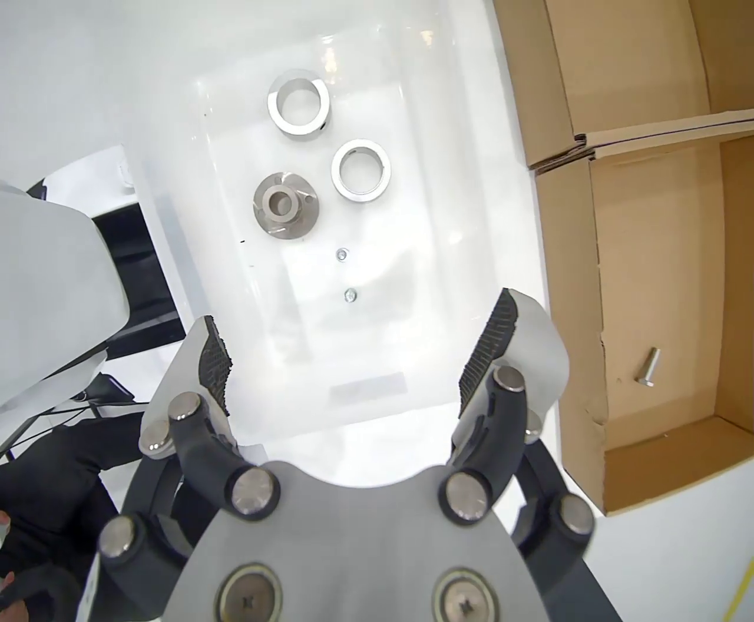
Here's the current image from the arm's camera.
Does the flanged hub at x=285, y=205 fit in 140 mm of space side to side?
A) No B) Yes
B
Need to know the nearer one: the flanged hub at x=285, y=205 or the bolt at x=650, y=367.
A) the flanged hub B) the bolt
A
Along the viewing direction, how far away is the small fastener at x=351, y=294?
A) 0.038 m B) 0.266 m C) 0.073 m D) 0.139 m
B
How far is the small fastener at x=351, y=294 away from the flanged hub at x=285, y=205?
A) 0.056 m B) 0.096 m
B
